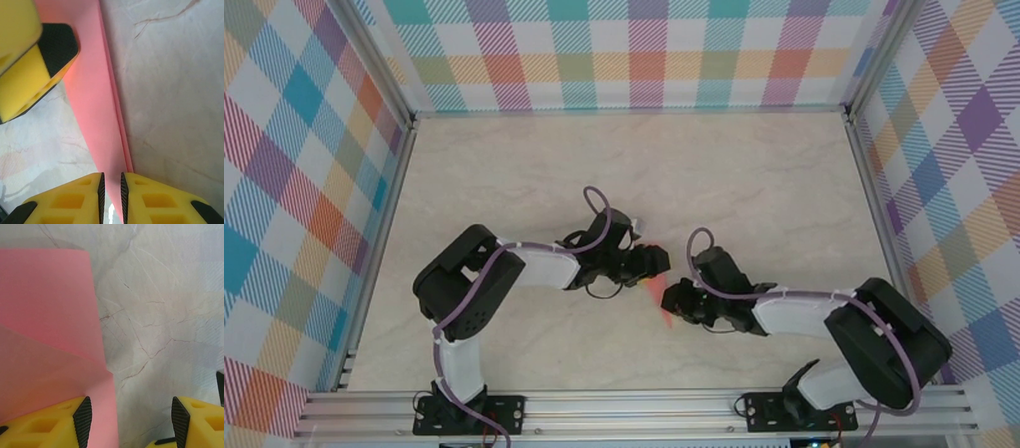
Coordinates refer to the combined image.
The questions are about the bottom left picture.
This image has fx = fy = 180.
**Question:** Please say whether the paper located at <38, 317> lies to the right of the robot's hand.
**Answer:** no

